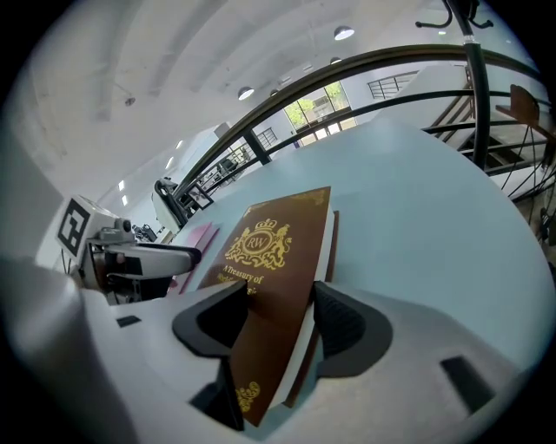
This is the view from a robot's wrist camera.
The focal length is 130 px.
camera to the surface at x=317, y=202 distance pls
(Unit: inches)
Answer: Approximately 5.1 in.
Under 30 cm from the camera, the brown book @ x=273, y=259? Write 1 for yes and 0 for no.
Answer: 1
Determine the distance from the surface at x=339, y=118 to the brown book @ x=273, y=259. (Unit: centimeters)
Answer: 71.1 cm
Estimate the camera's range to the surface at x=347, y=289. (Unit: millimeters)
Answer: The surface at x=347, y=289 sits about 70 mm away.
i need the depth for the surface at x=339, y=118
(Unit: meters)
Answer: I'd estimate 0.510 m.
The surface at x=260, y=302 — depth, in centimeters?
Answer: Roughly 9.7 cm from the viewpoint.
